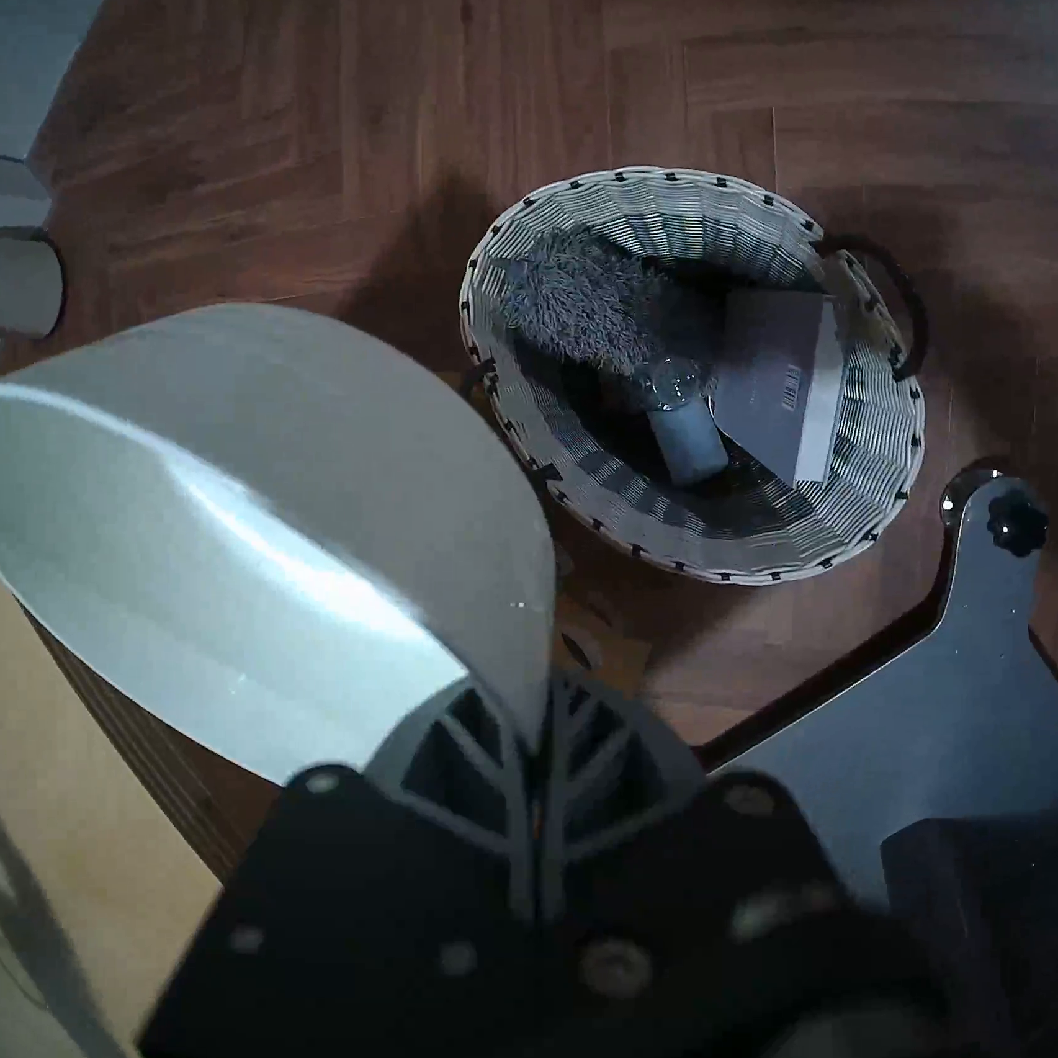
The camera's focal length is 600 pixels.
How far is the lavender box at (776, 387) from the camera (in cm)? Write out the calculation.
Actual span ≈ 16.3 cm
Opposite edges: (768, 469), (786, 290)
Apparent span = √((786 − 768)² + (469 − 290)²) = 180 px
Depth = focal length × actual span ÷ apparent span = 600 × 16.3 ÷ 180 = 54.3 cm
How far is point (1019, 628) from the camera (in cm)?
64.0
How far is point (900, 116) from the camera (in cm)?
66.0
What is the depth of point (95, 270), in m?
1.13
